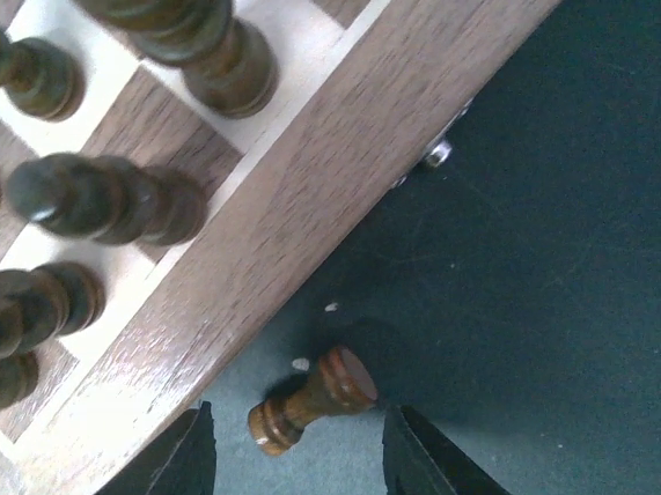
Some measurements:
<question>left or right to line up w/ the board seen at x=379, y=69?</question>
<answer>right</answer>
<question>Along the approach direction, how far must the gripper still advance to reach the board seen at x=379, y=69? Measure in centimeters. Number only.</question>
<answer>2.3</answer>
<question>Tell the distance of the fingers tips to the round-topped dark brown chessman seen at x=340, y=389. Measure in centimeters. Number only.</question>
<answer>1.5</answer>
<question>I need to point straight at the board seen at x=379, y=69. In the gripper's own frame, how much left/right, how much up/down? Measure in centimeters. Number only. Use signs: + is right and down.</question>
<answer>1.5, -6.9</answer>
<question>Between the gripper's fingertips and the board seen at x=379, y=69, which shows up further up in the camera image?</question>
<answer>the board seen at x=379, y=69</answer>
